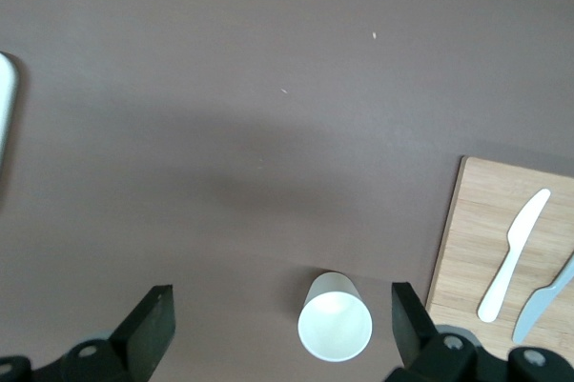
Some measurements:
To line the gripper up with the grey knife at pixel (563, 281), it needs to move 316 millimetres right.
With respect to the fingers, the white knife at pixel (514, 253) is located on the right.
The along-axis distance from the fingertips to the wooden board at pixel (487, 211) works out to 265 millimetres.
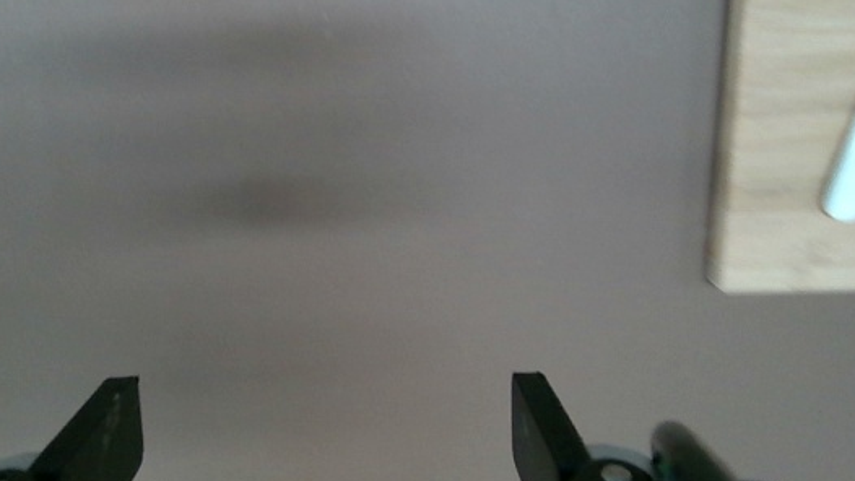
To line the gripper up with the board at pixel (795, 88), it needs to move 260 millimetres right.
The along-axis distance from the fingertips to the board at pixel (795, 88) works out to 204 millimetres.
